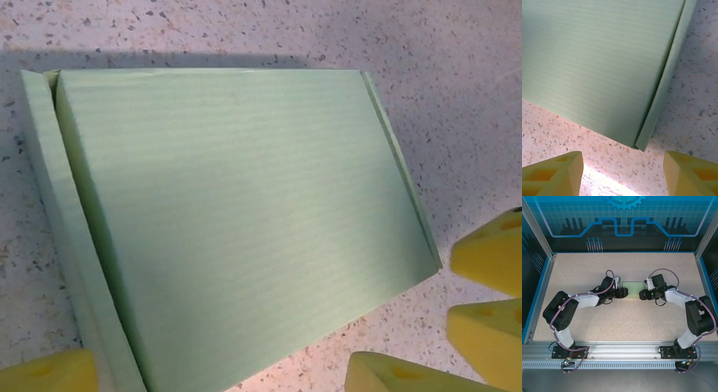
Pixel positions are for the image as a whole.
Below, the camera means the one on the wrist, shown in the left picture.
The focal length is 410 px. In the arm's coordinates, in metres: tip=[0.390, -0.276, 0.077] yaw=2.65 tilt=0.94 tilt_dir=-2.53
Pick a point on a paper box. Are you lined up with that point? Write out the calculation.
Paper box: at (226, 233)
Spot straight below the gripper: (178, 370)
Offset right in the image ~ 0.015 m
Offset up in the image ~ 0.041 m
Image right, in the arm's axes = (cos(yaw), sin(yaw)) = (cos(2.65), sin(2.65)) = (-0.882, 0.472)
Image up, in the arm's axes = (-sin(yaw), cos(yaw)) = (-0.472, -0.882)
Move = offset right * image right + offset up * image up = 0.015 * (-0.882, 0.472) + 0.041 * (-0.472, -0.882) = (-0.033, -0.029) m
Goal = tip + move = (0.390, -0.276) + (-0.033, -0.029) = (0.357, -0.305) m
Length of the move = sqrt((-0.033)**2 + (-0.029)**2) = 0.044 m
Lined up (within 0.02 m)? 0.044 >= 0.02, so no
